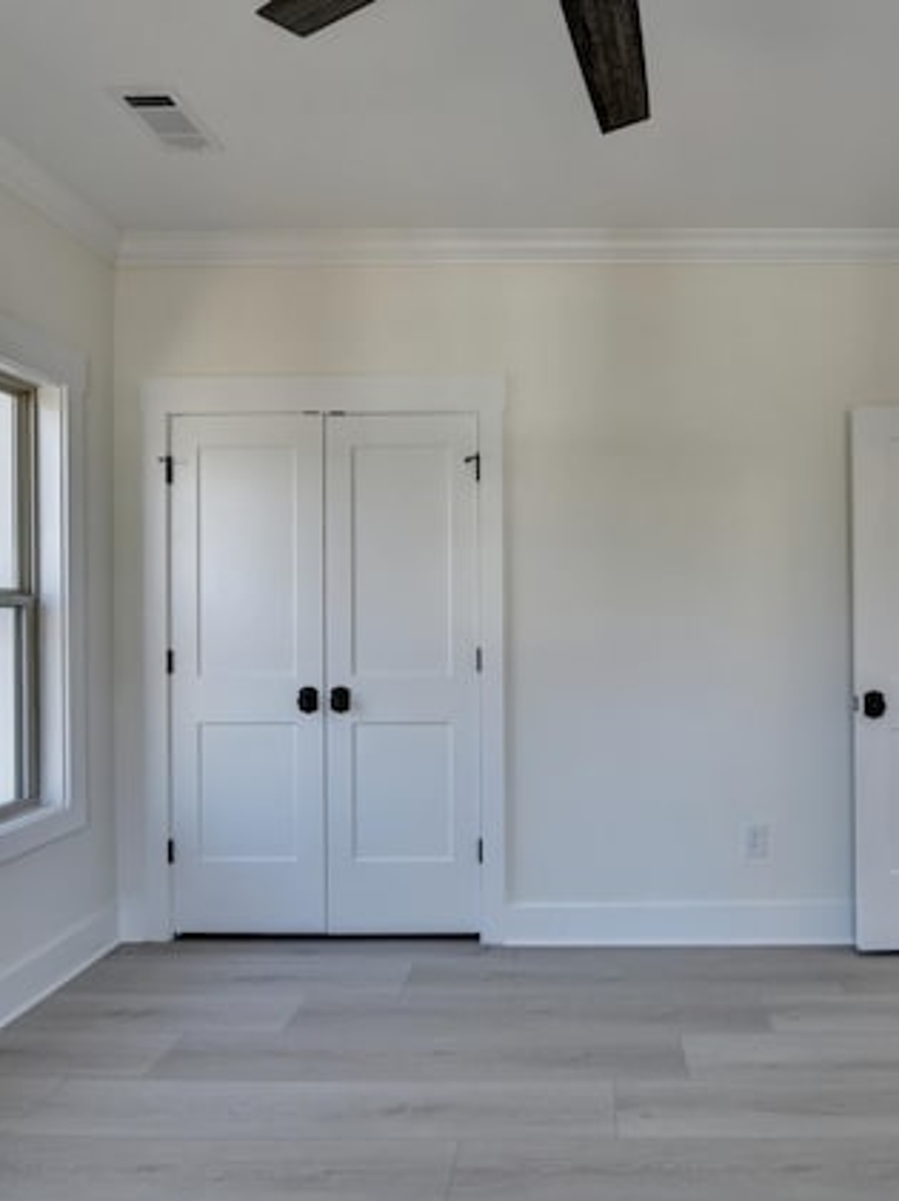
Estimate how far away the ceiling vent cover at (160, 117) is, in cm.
248.0
